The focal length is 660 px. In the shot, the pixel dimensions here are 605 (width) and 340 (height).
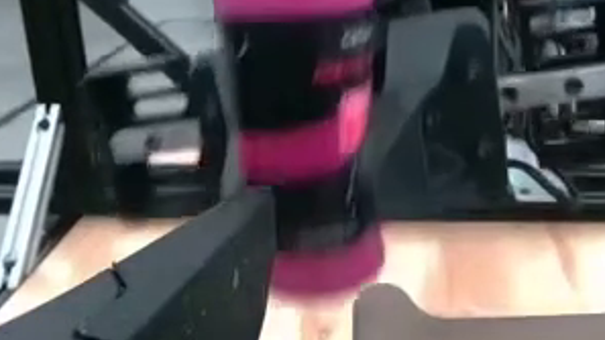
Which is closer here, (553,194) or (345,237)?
(345,237)

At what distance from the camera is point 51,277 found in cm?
54.4

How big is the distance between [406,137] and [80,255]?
0.449 m

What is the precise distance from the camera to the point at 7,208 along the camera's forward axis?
0.632m

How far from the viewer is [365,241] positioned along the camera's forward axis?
151 mm

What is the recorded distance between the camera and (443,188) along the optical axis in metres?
0.194

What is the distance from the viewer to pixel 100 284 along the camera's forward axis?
7.5 centimetres

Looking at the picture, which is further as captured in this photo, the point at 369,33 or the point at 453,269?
the point at 453,269

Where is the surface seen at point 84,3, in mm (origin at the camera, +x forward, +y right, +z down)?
(537, -173, -135)

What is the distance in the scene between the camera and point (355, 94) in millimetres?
139

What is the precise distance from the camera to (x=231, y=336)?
0.089m

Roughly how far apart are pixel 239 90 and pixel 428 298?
382mm

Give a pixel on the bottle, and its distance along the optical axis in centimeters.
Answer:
(296,78), 13.4 centimeters

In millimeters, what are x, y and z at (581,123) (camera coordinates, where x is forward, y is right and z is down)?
(208, 93, -15)

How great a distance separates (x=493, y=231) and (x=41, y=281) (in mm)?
365

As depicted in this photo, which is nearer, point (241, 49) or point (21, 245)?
point (241, 49)

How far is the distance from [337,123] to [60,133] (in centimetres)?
49.3

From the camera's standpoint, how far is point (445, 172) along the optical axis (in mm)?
195
